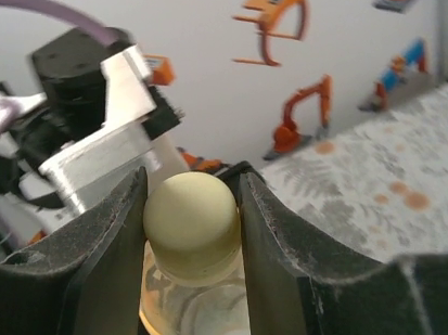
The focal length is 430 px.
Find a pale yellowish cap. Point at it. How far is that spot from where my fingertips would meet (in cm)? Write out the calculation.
Where the fingertips would meet: at (194, 180), depth ≈ 14.9 cm
Pale yellowish cap: at (191, 214), depth ≈ 13.0 cm
Forward = object depth - fingertip depth = 13.0 - 14.9 = -1.9 cm
Right of the fingertips ≈ -0.1 cm
Down from the fingertips ≈ 0.8 cm
Straight-line distance = sqrt(forward^2 + right^2 + down^2) = sqrt((-1.9)^2 + (-0.1)^2 + 0.8^2) = 2.1 cm
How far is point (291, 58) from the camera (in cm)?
86.0
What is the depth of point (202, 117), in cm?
87.6
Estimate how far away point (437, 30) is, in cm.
92.3
